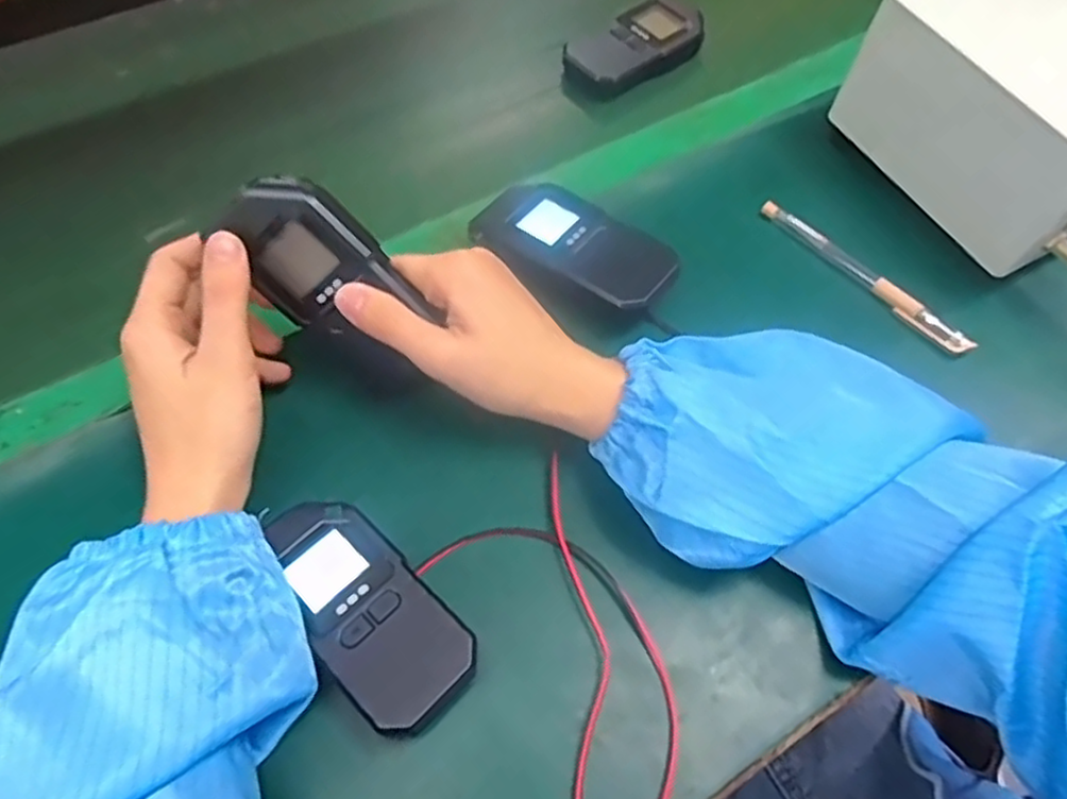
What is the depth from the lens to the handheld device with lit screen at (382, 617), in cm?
33.4
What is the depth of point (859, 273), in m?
0.453
